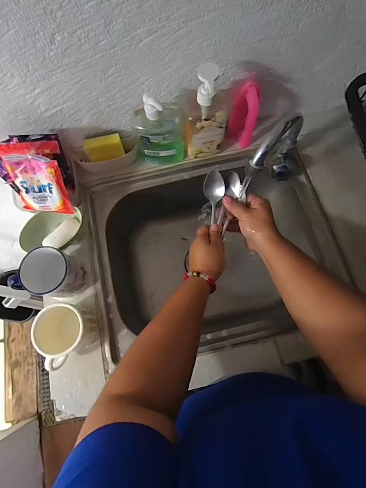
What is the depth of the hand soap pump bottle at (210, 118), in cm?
49.0
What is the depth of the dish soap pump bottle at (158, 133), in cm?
50.8
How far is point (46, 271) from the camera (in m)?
0.436
